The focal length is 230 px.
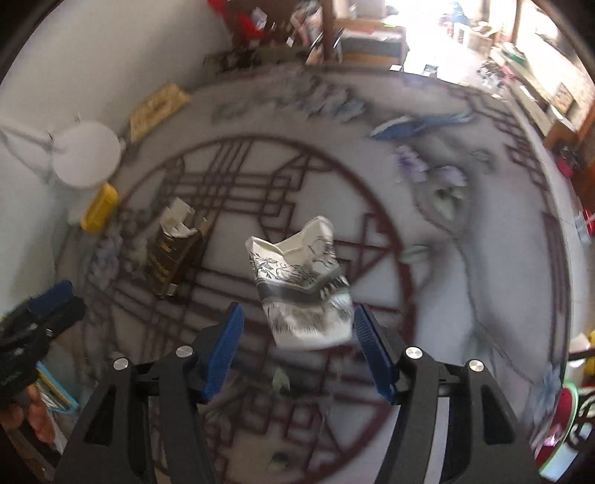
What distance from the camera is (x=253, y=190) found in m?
0.23

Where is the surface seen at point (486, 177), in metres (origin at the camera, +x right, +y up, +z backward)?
(0.216, 0.085, -0.185)

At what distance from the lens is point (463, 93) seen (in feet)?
0.80

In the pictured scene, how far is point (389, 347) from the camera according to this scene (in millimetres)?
81

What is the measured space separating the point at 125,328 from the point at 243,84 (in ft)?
1.45

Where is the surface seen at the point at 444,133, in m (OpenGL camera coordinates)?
(0.186, 0.149, -0.216)

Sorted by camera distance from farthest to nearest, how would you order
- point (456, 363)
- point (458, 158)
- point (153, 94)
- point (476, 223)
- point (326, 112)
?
point (153, 94), point (326, 112), point (458, 158), point (476, 223), point (456, 363)

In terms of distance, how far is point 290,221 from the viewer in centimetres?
20.6

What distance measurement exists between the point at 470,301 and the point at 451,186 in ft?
0.38

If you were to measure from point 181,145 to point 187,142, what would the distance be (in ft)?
0.04

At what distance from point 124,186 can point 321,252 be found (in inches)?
14.62

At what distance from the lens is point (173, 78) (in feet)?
1.65

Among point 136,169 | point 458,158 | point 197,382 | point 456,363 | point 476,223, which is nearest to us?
point 197,382

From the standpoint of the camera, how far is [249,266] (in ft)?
0.65

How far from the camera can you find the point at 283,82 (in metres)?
0.32

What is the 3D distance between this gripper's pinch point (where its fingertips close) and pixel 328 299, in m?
0.02

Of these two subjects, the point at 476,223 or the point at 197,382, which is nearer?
the point at 197,382

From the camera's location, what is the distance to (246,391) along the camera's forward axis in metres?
0.16

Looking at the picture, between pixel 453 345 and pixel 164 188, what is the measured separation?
1.201 feet

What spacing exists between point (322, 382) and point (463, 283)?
14.2 cm

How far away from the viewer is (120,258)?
237mm

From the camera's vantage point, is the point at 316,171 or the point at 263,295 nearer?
the point at 263,295

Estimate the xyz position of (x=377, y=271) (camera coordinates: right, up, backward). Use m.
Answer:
(0.064, -0.016, -0.175)

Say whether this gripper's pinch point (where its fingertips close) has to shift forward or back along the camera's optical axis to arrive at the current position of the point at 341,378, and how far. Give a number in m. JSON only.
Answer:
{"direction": "forward", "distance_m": 0.021}

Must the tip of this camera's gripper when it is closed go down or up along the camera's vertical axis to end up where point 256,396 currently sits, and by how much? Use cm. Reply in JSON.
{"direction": "down", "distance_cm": 8.0}

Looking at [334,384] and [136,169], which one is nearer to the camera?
[334,384]

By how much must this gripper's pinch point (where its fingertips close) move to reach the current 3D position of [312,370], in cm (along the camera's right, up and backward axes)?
(1.0, -5.4, -2.7)
